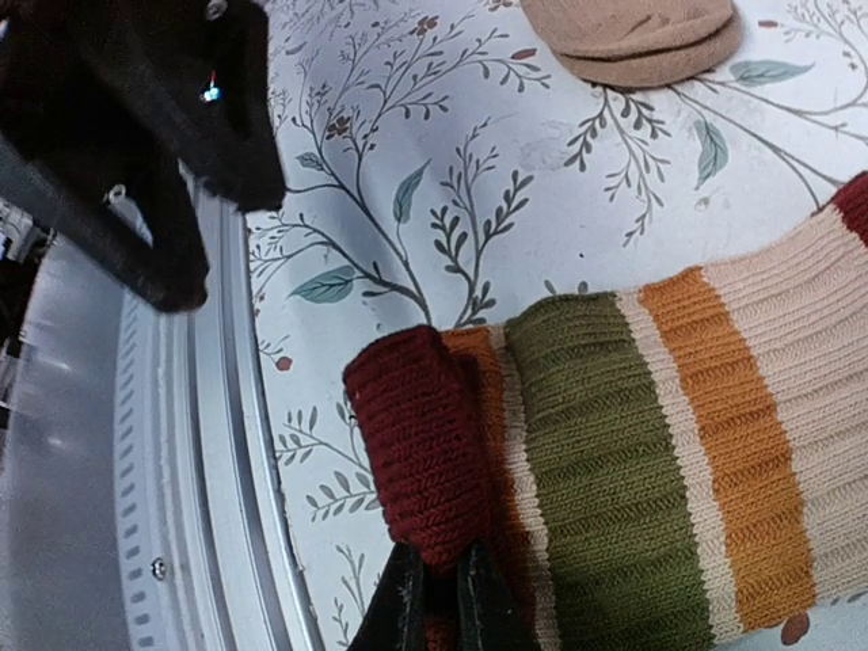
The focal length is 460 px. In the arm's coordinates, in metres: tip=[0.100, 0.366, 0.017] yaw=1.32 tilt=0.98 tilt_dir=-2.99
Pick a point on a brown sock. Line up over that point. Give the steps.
Brown sock: at (628, 44)
Going straight down, the gripper lands at: (471, 554)
Gap right in the picture ≈ 0.070 m
Gap up in the picture ≈ 0.137 m
Picture right, in the arm's axes = (cos(yaw), sin(yaw)) = (cos(1.32), sin(1.32)) = (0.248, 0.969)
Picture up, in the arm's axes = (-sin(yaw), cos(yaw)) = (-0.969, 0.248)
Move = gap right × picture right + gap up × picture up = 0.070 × (0.248, 0.969) + 0.137 × (-0.969, 0.248) = (-0.115, 0.102) m
Goal = tip + move = (0.100, 0.366) + (-0.115, 0.102) = (-0.015, 0.468) m
Length of the move = √((-0.115)² + 0.102²) = 0.154 m
Lined up already (within 0.02 m)? 0.154 ≥ 0.02, so no
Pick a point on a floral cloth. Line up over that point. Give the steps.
Floral cloth: at (471, 182)
Going straight down, the gripper lands at: (471, 554)
Gap right in the picture ≈ 0.005 m
Gap up in the picture ≈ 0.115 m
Picture right, in the arm's axes = (cos(yaw), sin(yaw)) = (cos(1.32), sin(1.32)) = (0.248, 0.969)
Picture up, in the arm's axes = (-sin(yaw), cos(yaw)) = (-0.969, 0.248)
Move = gap right × picture right + gap up × picture up = 0.005 × (0.248, 0.969) + 0.115 × (-0.969, 0.248) = (-0.110, 0.033) m
Goal = tip + move = (0.100, 0.366) + (-0.110, 0.033) = (-0.010, 0.399) m
Length of the move = √((-0.110)² + 0.033²) = 0.115 m
Lined up already (within 0.02 m)? 0.115 ≥ 0.02, so no
